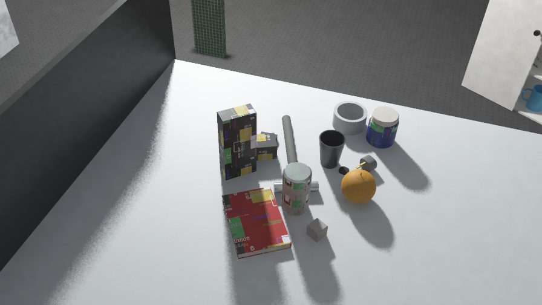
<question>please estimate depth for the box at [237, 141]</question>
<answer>1.26 m</answer>
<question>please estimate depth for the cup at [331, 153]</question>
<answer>1.32 m</answer>
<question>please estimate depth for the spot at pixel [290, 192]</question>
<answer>1.19 m</answer>
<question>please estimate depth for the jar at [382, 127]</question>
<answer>1.38 m</answer>
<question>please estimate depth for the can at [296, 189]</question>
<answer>1.18 m</answer>
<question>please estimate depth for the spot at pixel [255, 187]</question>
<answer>1.32 m</answer>
